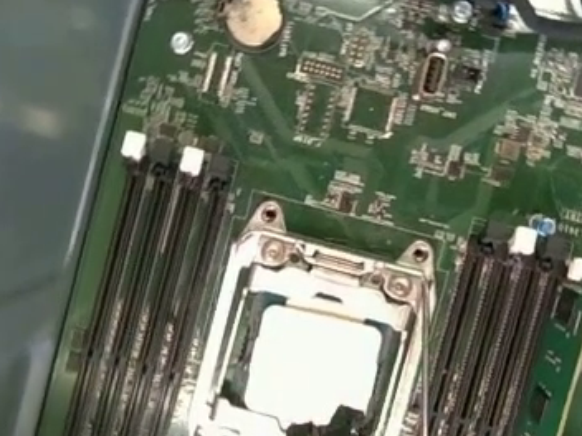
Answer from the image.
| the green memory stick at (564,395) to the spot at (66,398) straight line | 17.4cm |
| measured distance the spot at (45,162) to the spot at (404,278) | 12.6cm |
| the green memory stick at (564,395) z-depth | 21.1cm |
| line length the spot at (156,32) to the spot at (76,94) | 4.9cm |
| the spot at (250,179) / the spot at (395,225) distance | 5.5cm |
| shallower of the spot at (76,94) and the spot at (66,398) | the spot at (76,94) |
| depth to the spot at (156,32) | 23.6cm |
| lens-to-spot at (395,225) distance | 23.9cm |
